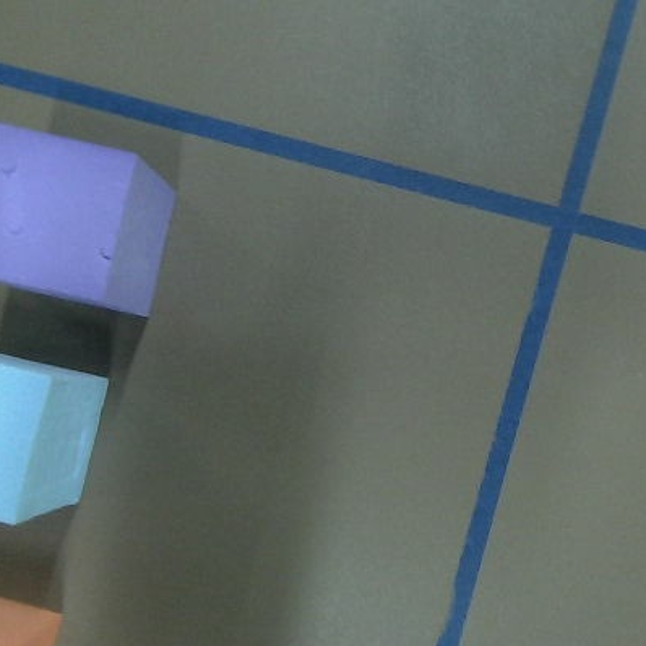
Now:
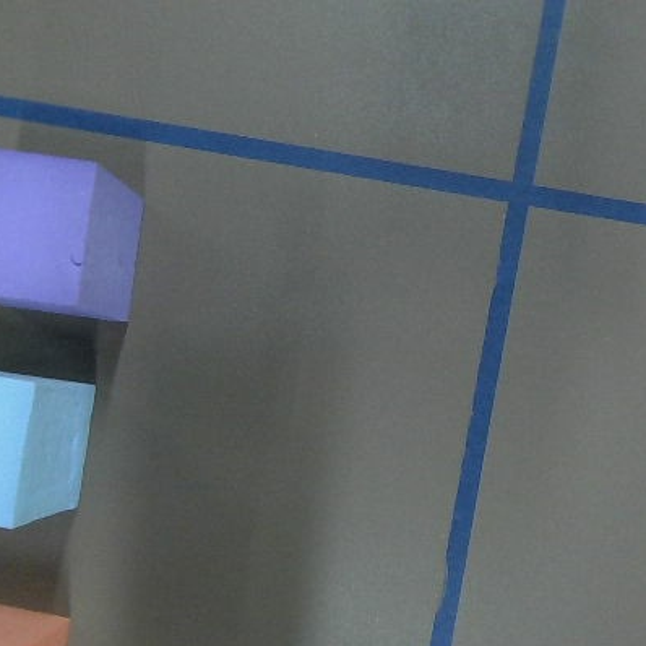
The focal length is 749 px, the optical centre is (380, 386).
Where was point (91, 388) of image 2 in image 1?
[104, 382]
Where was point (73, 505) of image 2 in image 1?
[75, 500]
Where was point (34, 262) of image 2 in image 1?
[61, 250]
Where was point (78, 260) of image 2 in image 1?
[108, 253]
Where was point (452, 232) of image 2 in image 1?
[490, 254]
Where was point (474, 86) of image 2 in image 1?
[526, 106]
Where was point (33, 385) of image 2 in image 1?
[48, 377]
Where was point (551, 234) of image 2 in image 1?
[591, 265]
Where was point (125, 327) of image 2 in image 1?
[145, 321]
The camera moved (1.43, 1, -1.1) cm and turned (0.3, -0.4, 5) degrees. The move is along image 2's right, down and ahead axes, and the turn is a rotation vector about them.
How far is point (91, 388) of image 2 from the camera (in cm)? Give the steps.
Match in image 1: (104, 382)
Lens distortion: small
Without the rotation = (104, 382) rotated by (-0.3, 0.4, -5) degrees = (111, 410)
Parallax in y = 410 − 388 = 22 px
Pixels from centre = 410 − 386 = 24 px
Depth = (focal length × move down − pixels from centre × move ahead) ÷ parallax = (749 × 1 − 24 × (-1.1)) ÷ 22 = (749 − (-26.4)) ÷ 22 = 775.4 ÷ 22 = 35.2 cm
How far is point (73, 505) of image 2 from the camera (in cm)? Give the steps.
Match in image 1: (75, 500)
Lens distortion: small
Without the rotation = (75, 500) rotated by (-0.3, 0.4, -5) degrees = (92, 530)
Parallax in y = 530 − 505 = 25 px
Pixels from centre = 530 − 386 = 144 px
Depth = (focal length × move down − pixels from centre × move ahead) ÷ parallax = (749 × 1 − 144 × (-1.1)) ÷ 25 = (749 − (-158.4)) ÷ 25 = 907.4 ÷ 25 = 36.3 cm
